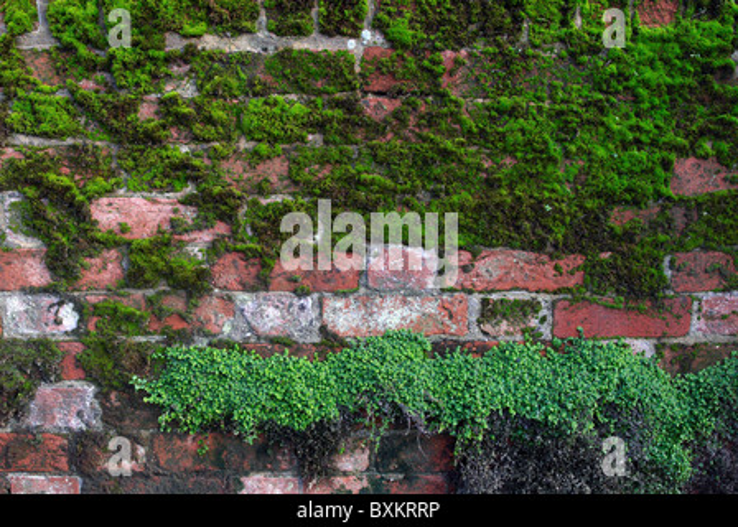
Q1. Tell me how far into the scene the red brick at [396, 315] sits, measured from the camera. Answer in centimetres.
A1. About 85.6cm from the camera.

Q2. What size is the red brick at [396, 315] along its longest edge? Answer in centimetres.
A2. Roughly 22.0cm.

